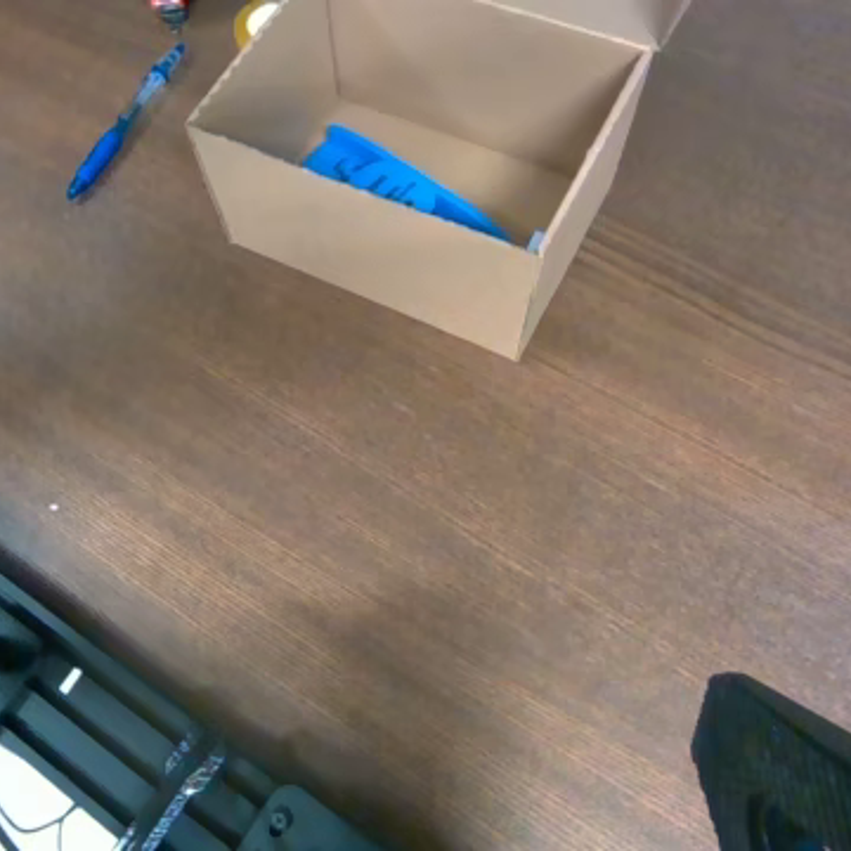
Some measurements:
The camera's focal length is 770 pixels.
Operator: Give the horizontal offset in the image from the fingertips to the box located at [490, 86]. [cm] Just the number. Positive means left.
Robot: -8.8
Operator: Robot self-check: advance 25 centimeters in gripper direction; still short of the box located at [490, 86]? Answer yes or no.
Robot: Yes.
